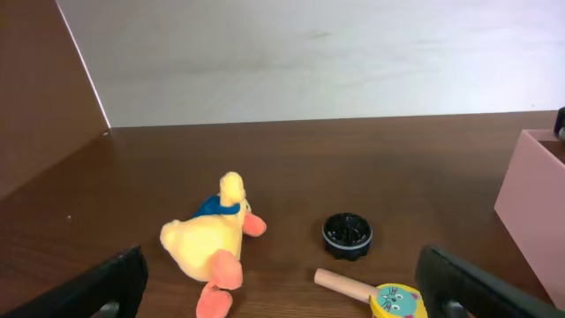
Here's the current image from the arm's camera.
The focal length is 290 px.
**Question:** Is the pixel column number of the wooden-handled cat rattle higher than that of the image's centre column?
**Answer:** yes

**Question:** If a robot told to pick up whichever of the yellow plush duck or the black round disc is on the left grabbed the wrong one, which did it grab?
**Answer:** the black round disc

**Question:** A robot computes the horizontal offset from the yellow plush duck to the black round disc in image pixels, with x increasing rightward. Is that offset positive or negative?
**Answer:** positive

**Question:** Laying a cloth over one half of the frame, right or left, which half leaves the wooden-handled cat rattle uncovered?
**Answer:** left

